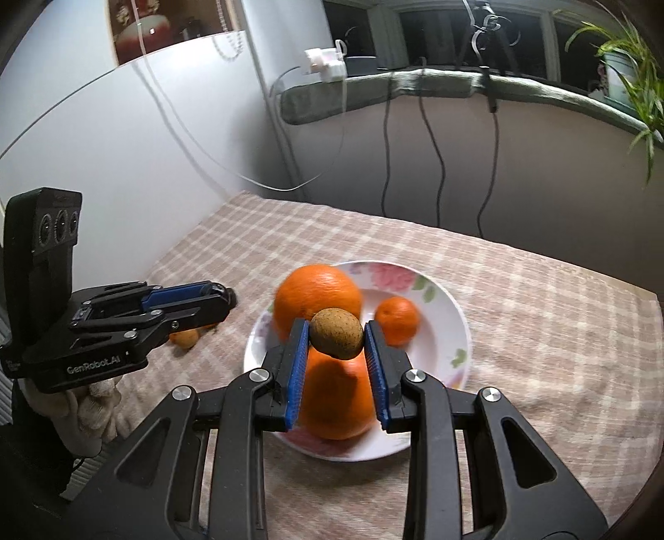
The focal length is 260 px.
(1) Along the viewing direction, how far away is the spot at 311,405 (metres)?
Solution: 0.12 m.
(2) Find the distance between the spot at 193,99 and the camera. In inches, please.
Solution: 15 in.
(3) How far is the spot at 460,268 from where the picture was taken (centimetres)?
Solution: 26 cm.
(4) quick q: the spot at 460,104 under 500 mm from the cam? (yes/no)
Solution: Yes.
